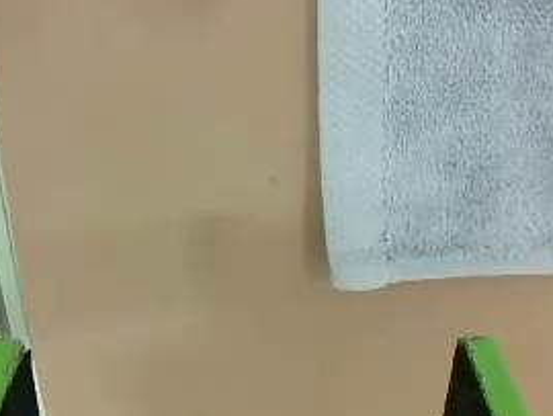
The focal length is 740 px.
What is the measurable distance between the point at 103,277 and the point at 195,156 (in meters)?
0.053

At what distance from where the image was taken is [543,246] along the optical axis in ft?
0.731

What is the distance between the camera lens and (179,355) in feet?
0.809

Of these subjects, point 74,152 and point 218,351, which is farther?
point 218,351

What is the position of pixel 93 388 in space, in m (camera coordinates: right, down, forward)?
(-0.065, 0.065, 0.256)

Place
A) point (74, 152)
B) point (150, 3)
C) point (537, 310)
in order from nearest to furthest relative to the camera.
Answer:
point (150, 3), point (74, 152), point (537, 310)

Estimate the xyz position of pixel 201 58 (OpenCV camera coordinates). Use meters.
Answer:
(-0.020, -0.041, 0.199)

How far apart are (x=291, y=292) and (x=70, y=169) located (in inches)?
3.08

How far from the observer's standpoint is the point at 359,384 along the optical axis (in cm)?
25.0

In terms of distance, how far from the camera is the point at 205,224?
223 millimetres

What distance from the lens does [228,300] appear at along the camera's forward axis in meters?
0.236

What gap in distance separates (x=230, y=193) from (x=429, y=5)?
79 millimetres

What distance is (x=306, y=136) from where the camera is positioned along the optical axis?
0.209 m

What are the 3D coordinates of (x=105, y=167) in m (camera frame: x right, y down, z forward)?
(-0.050, -0.012, 0.215)

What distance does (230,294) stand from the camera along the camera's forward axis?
9.23 inches

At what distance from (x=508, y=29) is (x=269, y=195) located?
0.273 feet

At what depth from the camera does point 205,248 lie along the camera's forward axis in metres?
0.227

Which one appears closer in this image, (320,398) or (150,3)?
(150,3)

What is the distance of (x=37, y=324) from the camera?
0.243 m

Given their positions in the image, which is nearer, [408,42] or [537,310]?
[408,42]

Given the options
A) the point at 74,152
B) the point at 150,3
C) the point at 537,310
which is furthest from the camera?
the point at 537,310

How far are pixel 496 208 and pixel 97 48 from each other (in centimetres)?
12.5
